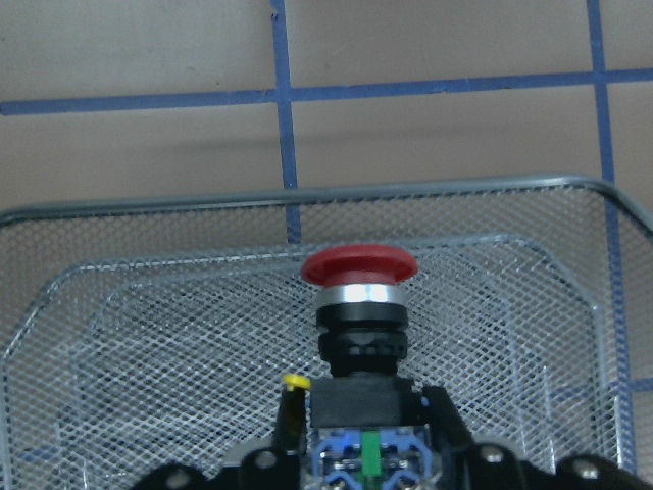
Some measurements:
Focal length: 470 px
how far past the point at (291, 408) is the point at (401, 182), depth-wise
20.4 cm
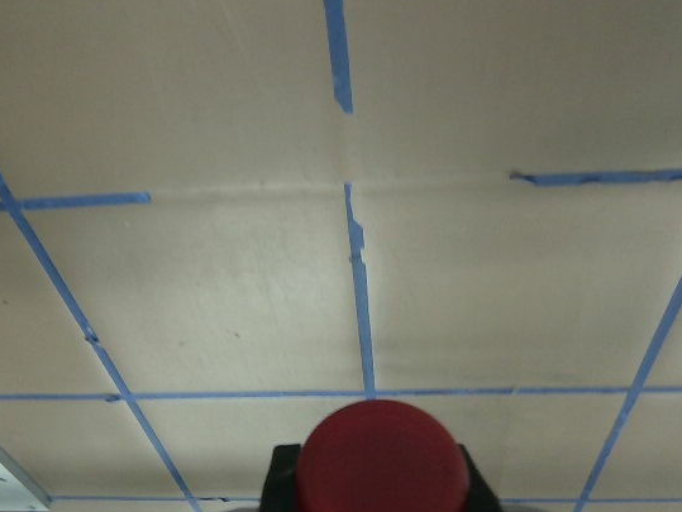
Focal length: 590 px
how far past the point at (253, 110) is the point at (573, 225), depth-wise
5.6 cm
